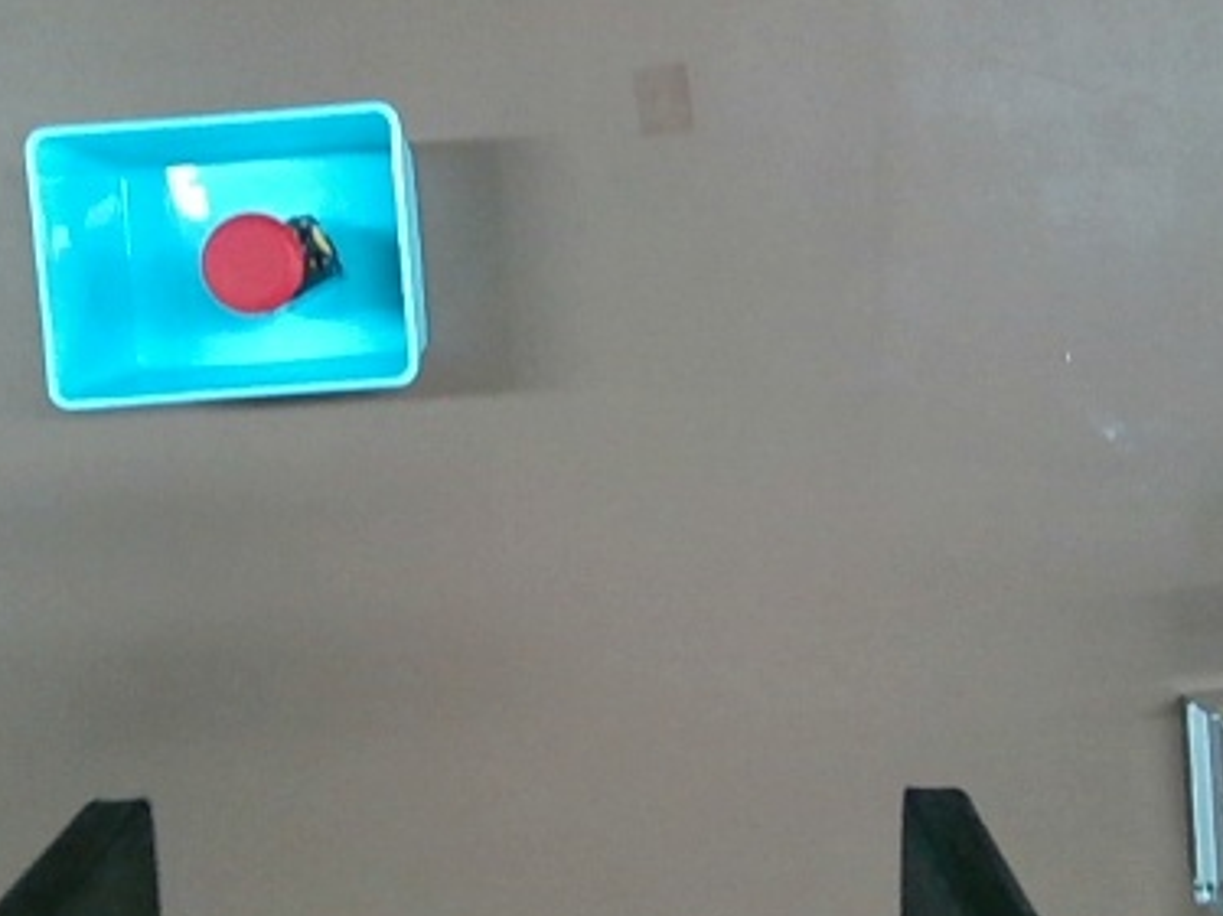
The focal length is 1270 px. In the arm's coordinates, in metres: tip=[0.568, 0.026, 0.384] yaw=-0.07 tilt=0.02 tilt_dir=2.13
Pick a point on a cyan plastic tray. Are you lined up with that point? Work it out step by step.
Cyan plastic tray: pixel (125, 193)
Going straight down, the gripper lands at: (605, 424)
Gap right in the picture ~ -0.205 m
Gap up in the picture ~ 0.105 m
Picture right, in the arm's axes = (cos(yaw), sin(yaw)) = (cos(-0.07), sin(-0.07)) = (0.998, -0.070)
Picture up, in the arm's axes = (-sin(yaw), cos(yaw)) = (0.070, 0.998)
Move = gap right * picture right + gap up * picture up = -0.205 * (0.998, -0.070) + 0.105 * (0.070, 0.998) = (-0.197, 0.119) m
Goal = tip + move = (0.568, 0.026) + (-0.197, 0.119) = (0.371, 0.145) m
Length of the move = sqrt((-0.197)**2 + 0.119**2) = 0.230 m
Lined up (within 0.02 m)? 0.230 >= 0.02, so no
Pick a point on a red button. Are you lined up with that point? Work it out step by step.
Red button: pixel (256, 268)
Going straight down, the gripper lands at: (605, 424)
Gap right in the picture ~ -0.127 m
Gap up in the picture ~ 0.071 m
Picture right, in the arm's axes = (cos(yaw), sin(yaw)) = (cos(-0.07), sin(-0.07)) = (0.998, -0.070)
Picture up, in the arm's axes = (-sin(yaw), cos(yaw)) = (0.070, 0.998)
Move = gap right * picture right + gap up * picture up = -0.127 * (0.998, -0.070) + 0.071 * (0.070, 0.998) = (-0.122, 0.080) m
Goal = tip + move = (0.568, 0.026) + (-0.122, 0.080) = (0.446, 0.106) m
Length of the move = sqrt((-0.122)**2 + 0.080**2) = 0.146 m
Lined up (within 0.02 m)? 0.146 >= 0.02, so no
